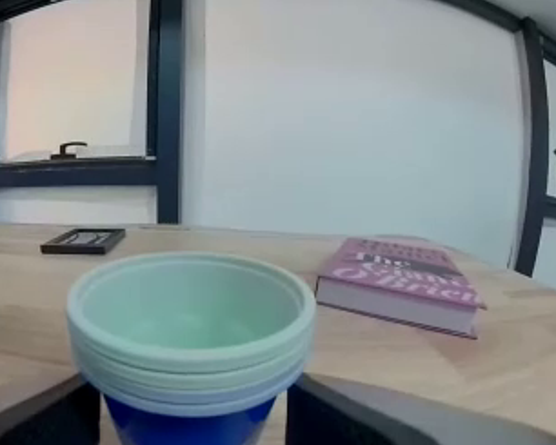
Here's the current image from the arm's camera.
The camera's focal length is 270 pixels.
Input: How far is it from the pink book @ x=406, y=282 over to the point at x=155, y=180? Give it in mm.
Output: 844 millimeters.
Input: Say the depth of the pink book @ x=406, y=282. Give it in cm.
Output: 28.6 centimeters.
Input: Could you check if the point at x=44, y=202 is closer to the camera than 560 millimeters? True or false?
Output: False.
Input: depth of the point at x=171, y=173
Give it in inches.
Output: 34.2 inches.
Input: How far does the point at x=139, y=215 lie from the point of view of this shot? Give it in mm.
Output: 924 millimeters.
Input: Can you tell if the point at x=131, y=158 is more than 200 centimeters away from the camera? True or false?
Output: False.
